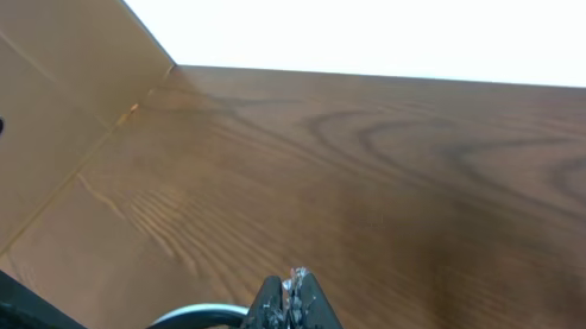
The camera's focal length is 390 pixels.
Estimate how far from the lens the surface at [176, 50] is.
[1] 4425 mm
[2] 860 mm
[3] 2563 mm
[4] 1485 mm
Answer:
[2]
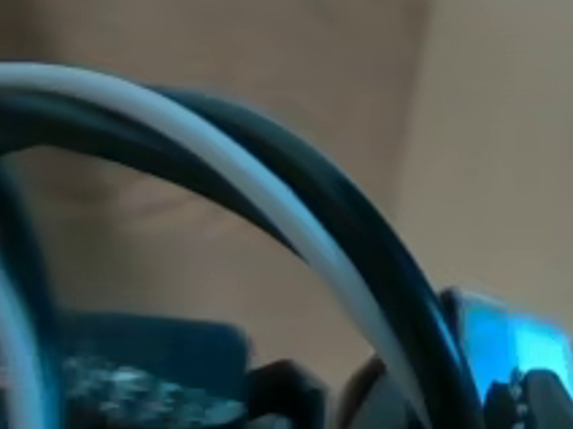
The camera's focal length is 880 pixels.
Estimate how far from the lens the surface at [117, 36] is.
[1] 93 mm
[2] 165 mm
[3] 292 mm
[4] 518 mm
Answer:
[4]
